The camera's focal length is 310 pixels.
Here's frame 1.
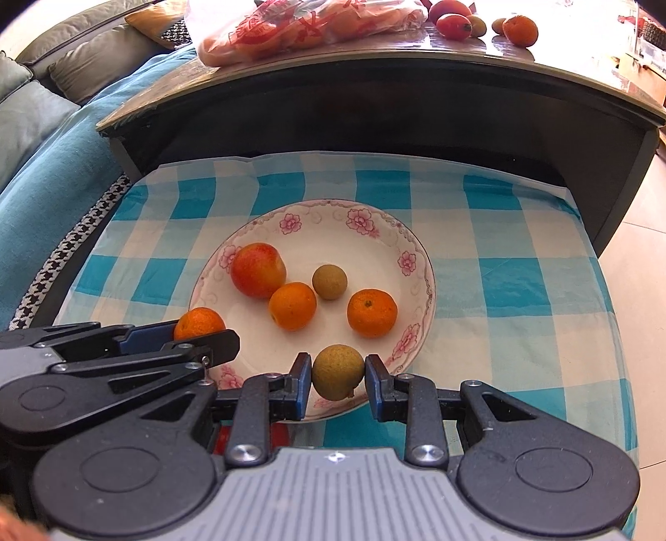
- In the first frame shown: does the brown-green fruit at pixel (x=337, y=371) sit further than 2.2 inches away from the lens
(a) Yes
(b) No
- a
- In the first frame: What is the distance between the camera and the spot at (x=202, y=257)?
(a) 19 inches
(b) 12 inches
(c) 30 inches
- b
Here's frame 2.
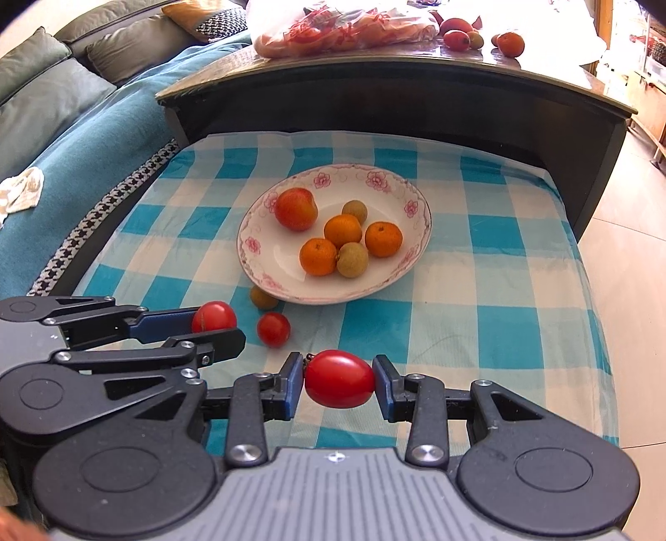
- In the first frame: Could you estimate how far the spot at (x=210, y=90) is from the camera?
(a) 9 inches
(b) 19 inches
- a
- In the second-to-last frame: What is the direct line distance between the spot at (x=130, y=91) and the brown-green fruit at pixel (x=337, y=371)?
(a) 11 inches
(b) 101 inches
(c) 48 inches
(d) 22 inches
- d
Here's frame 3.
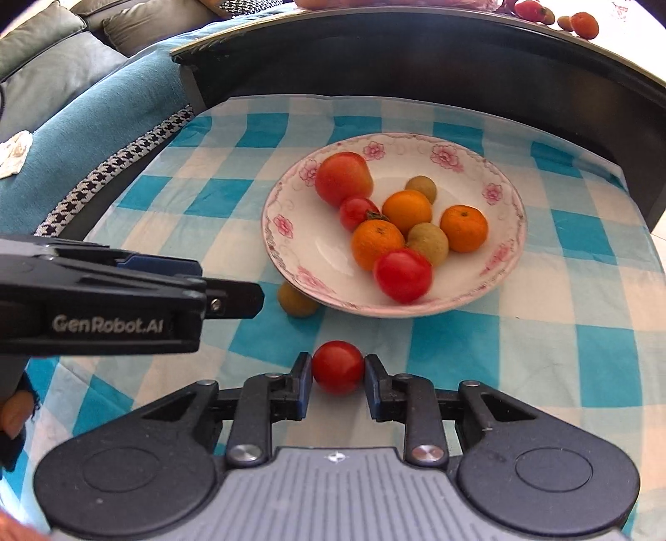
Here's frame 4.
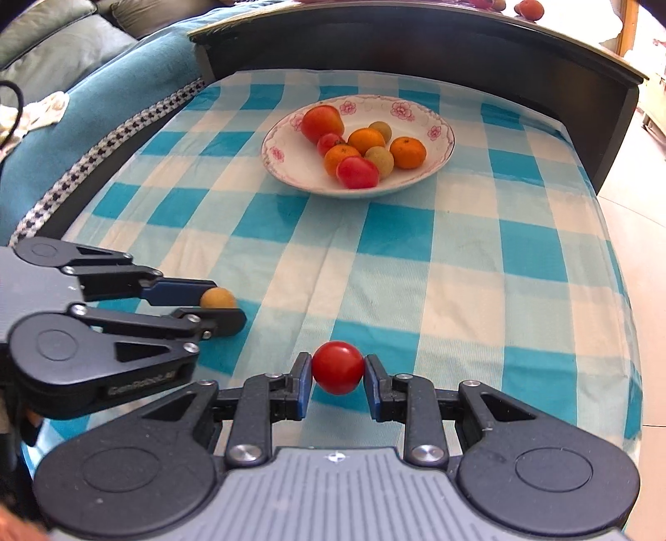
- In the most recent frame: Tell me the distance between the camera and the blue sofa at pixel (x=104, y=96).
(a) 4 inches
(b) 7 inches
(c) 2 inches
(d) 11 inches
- d
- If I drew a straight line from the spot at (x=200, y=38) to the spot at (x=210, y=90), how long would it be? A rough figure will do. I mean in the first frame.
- 3 inches.
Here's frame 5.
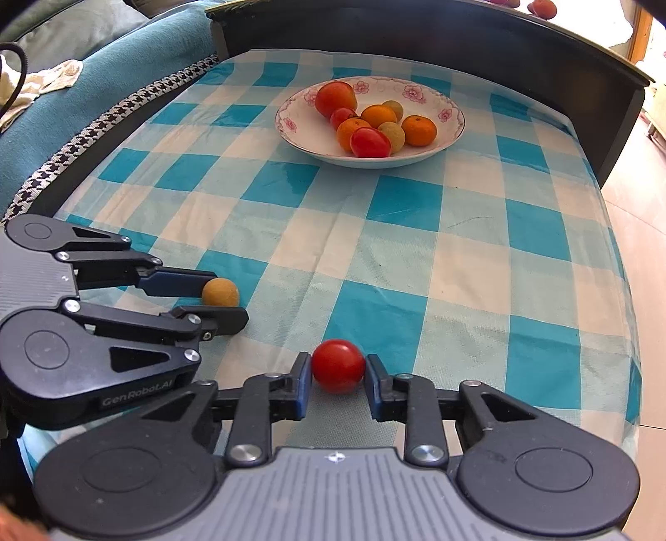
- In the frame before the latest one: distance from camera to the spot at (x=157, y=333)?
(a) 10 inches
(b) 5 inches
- b
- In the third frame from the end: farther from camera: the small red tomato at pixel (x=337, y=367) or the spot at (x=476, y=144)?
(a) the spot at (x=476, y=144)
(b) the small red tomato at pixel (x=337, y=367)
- a
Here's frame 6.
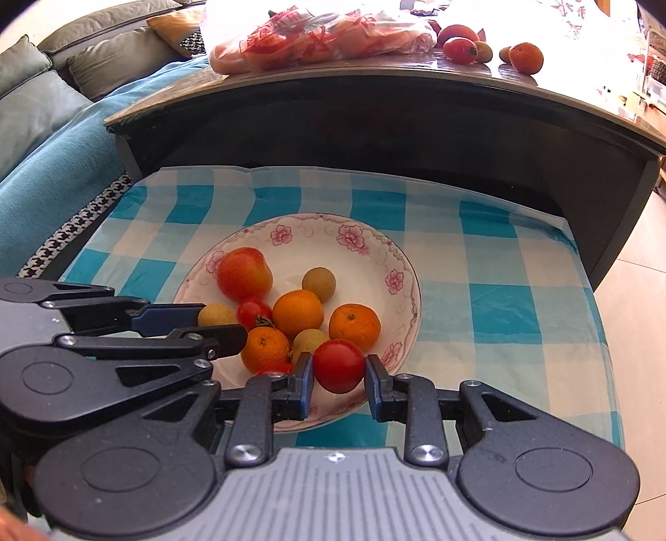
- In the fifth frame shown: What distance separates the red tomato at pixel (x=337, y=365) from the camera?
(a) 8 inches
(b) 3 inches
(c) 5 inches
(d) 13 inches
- c
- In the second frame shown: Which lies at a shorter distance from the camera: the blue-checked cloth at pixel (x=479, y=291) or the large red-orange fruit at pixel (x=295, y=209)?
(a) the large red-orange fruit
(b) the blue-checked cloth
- b
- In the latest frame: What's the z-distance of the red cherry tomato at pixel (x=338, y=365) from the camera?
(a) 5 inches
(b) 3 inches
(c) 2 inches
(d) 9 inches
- a
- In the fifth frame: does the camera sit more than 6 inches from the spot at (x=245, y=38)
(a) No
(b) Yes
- b
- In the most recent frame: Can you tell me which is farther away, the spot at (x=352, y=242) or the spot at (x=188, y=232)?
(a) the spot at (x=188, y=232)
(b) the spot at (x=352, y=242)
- a
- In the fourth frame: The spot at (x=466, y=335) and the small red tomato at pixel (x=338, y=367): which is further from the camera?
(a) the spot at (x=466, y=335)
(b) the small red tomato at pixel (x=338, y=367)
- a
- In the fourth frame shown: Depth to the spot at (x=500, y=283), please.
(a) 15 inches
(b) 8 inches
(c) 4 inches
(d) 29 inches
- b
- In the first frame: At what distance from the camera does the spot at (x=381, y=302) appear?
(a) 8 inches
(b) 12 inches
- a
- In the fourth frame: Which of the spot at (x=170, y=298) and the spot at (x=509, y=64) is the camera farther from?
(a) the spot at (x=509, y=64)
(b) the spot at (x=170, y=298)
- a
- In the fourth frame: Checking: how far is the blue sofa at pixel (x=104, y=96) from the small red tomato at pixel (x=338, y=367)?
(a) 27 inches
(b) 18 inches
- b
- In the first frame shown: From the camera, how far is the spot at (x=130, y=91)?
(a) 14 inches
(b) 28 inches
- a
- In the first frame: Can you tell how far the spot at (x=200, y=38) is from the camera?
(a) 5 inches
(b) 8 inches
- b
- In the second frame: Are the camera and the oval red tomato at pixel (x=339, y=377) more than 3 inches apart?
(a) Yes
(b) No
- a
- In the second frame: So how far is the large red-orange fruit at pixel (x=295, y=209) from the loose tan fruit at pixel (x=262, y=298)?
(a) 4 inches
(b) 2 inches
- a
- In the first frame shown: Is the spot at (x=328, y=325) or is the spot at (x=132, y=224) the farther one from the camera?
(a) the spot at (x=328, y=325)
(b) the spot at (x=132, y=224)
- b
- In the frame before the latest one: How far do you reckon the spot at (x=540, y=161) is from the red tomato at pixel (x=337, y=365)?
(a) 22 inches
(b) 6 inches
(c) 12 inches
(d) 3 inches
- c
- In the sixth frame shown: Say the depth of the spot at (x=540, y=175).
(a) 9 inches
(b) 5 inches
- a
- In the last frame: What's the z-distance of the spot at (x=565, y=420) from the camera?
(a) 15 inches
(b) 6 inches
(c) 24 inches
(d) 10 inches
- b
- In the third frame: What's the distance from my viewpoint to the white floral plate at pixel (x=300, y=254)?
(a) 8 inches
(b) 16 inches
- a
